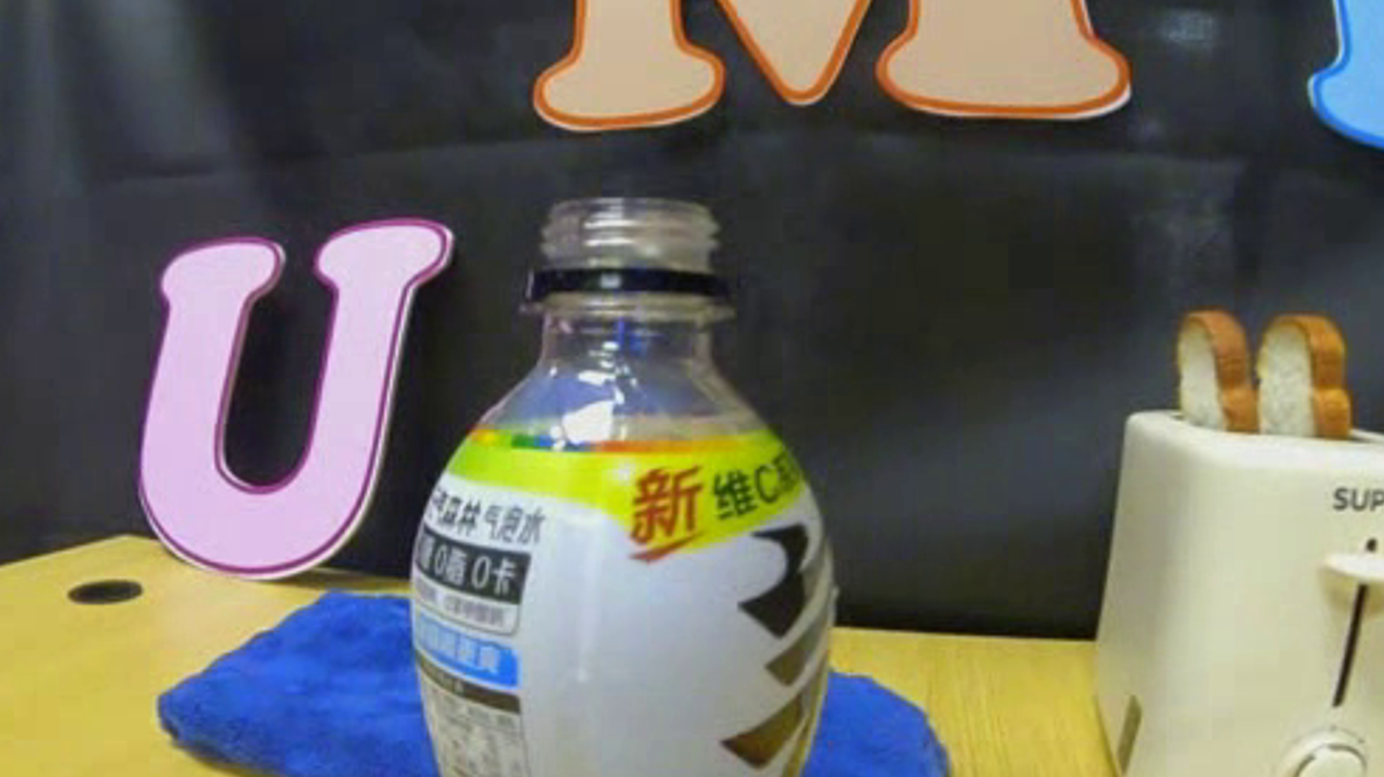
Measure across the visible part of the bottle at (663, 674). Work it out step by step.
True span: about 5.3 cm
Opposite edges: (425, 704), (826, 654)
Span in pixels = sqrt((826 - 425)^2 + (704 - 654)^2) = 404 px
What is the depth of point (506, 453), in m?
0.107
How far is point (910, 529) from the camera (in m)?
0.492
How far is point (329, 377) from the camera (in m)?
0.584
